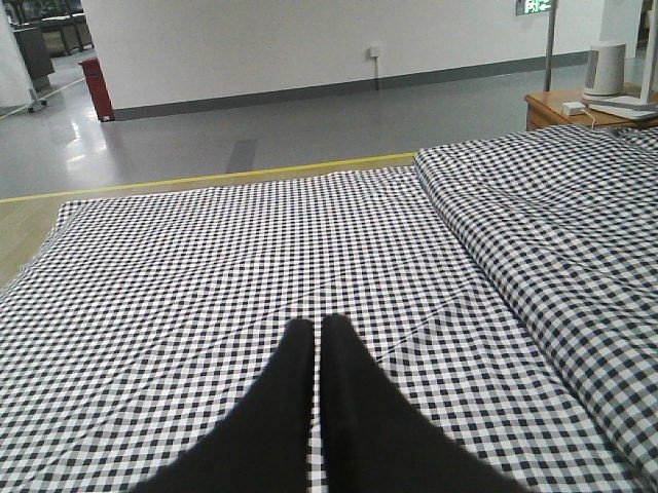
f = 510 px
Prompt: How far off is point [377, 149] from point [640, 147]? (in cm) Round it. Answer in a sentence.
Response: The real-world distance between point [640, 147] and point [377, 149] is approximately 200 cm.

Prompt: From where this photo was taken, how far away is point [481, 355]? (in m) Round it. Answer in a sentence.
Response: Point [481, 355] appears at a camera distance of 0.73 m.

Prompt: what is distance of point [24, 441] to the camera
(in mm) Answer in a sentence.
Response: The distance between the lens and point [24, 441] is 675 mm.

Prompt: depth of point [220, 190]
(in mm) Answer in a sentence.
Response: From the viewpoint of this photo, point [220, 190] is 1452 mm away.

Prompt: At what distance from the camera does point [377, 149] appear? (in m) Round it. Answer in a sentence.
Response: Seen from the camera, point [377, 149] lies at a depth of 3.11 m.

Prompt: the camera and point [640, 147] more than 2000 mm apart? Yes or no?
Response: no

